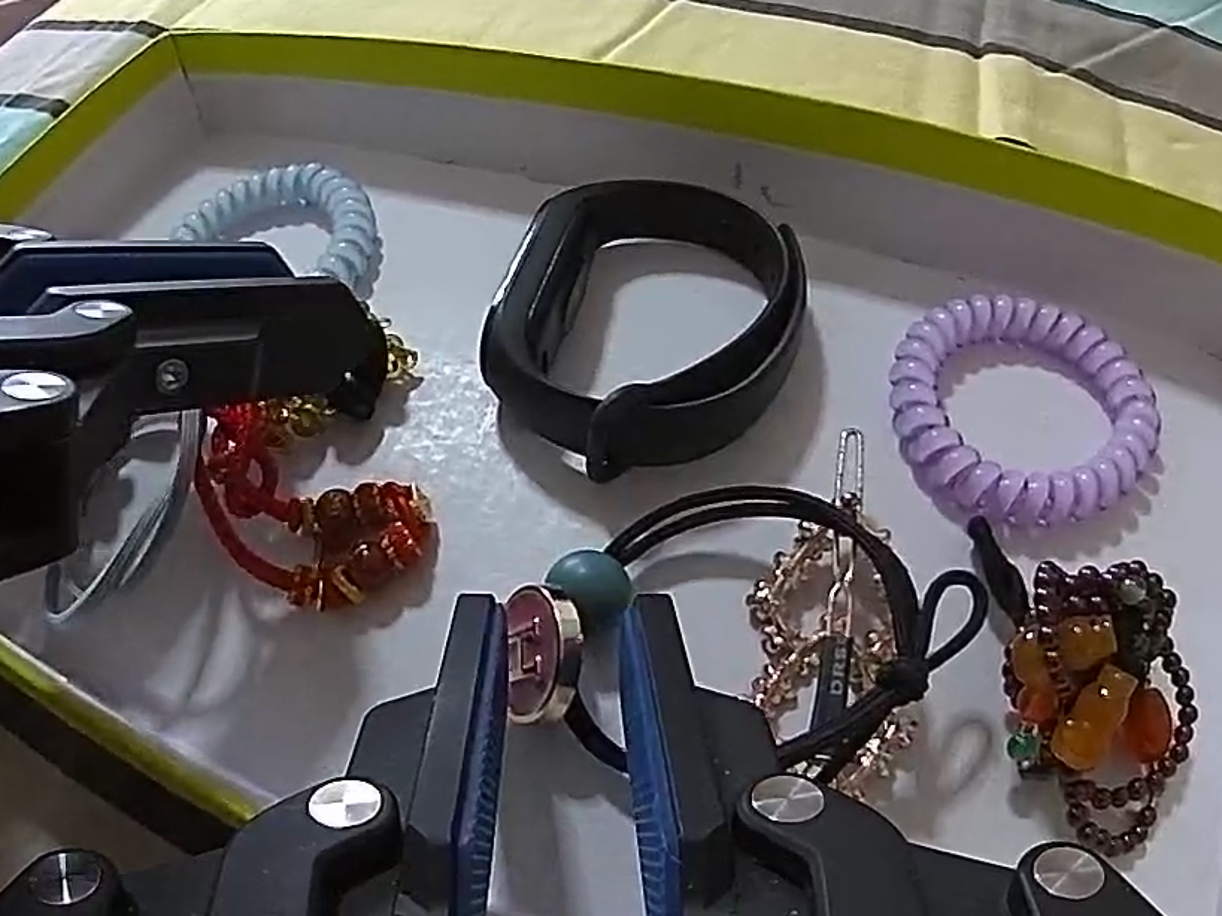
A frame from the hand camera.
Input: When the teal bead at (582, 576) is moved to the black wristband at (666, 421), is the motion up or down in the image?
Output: Up.
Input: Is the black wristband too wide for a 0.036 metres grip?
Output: Yes.
